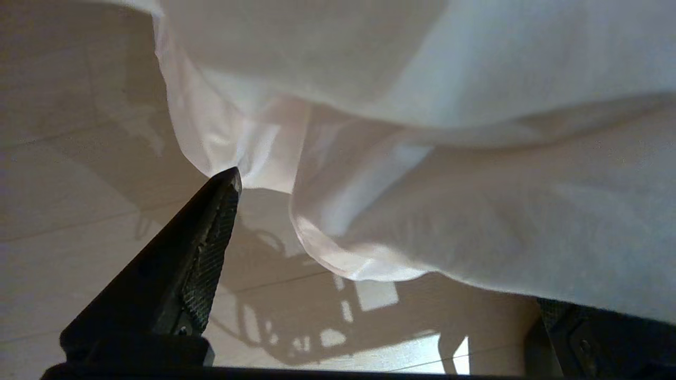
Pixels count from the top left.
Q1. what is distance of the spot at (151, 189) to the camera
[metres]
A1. 0.663 m

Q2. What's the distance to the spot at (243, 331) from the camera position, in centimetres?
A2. 64.4 cm

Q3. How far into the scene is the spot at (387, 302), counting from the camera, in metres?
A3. 0.632 m

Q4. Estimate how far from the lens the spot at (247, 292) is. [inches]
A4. 25.5 in

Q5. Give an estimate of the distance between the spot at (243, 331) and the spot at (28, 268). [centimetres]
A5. 44.0 cm

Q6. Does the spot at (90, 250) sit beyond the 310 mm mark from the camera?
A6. yes

